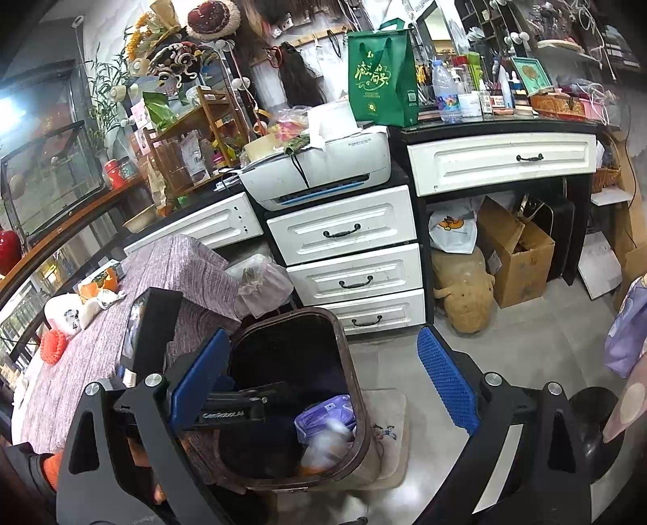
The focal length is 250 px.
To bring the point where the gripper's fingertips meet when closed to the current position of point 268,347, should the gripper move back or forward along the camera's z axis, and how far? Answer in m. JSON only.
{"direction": "forward", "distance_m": 0.328}

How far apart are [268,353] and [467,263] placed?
74.3 cm

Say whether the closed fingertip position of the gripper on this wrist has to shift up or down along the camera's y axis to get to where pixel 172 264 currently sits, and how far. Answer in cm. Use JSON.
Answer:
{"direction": "up", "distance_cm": 3.2}

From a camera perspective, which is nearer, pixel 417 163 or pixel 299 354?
pixel 299 354

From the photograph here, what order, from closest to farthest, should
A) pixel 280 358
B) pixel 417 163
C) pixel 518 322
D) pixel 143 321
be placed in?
pixel 143 321, pixel 280 358, pixel 417 163, pixel 518 322

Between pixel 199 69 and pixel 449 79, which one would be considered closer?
pixel 449 79

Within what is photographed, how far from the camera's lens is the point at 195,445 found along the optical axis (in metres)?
0.250

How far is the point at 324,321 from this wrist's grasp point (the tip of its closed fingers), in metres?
0.299

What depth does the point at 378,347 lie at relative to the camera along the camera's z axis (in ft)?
3.000

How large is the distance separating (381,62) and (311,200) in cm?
45.5

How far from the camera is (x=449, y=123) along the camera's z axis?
1.731ft

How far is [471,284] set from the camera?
0.755 meters

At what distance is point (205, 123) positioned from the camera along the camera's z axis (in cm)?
83.4

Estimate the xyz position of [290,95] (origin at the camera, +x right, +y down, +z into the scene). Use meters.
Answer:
(-0.135, -0.658, 0.823)

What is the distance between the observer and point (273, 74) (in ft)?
2.614

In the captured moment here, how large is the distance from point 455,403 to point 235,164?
961 mm

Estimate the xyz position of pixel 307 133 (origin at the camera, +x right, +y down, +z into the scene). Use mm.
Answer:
(-45, -341, 599)

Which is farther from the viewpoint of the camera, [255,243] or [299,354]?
[255,243]

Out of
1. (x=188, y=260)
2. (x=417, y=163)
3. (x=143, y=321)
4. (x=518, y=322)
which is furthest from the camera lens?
(x=518, y=322)

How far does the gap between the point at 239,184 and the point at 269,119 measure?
15.51 inches

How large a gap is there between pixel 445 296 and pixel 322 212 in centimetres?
52.2

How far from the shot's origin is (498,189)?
591 mm

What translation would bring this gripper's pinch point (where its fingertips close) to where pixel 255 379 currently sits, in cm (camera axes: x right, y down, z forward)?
(-13.5, 19.2, 30.2)

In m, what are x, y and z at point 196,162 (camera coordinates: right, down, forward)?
(-0.529, -0.408, 0.873)

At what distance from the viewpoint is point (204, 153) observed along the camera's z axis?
34.21 inches

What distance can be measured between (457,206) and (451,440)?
2.827 ft

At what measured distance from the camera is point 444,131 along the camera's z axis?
52.6cm
